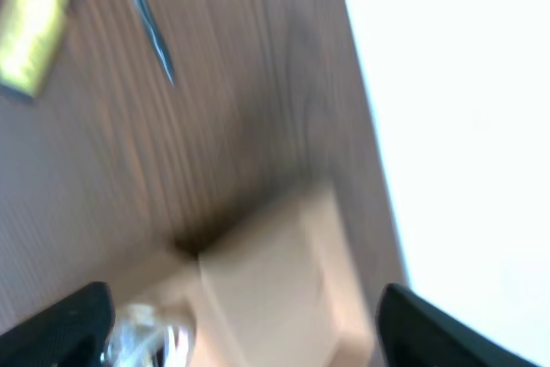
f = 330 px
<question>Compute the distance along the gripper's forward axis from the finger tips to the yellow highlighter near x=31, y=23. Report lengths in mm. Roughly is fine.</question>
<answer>220 mm</answer>
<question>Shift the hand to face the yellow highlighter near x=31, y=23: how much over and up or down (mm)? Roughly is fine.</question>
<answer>169 mm left / 72 mm up</answer>
